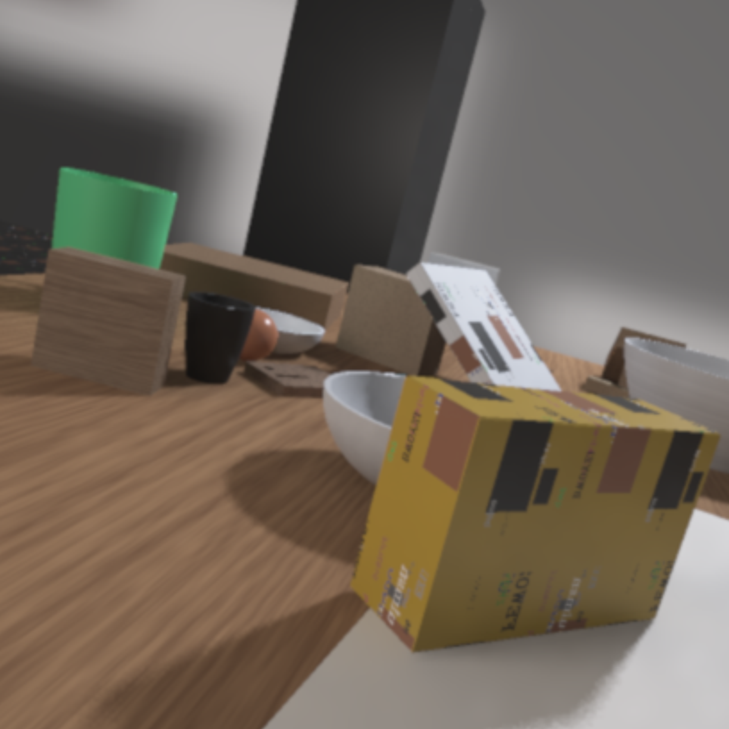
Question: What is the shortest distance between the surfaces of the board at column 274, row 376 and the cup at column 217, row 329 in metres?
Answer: 0.024

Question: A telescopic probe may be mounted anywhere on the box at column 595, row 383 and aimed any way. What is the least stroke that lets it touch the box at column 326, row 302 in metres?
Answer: 0.295

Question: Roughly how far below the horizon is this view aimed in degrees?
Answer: 12

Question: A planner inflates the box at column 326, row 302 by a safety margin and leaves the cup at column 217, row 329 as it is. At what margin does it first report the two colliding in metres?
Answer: 0.263

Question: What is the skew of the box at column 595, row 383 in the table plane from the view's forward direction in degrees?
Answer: 52

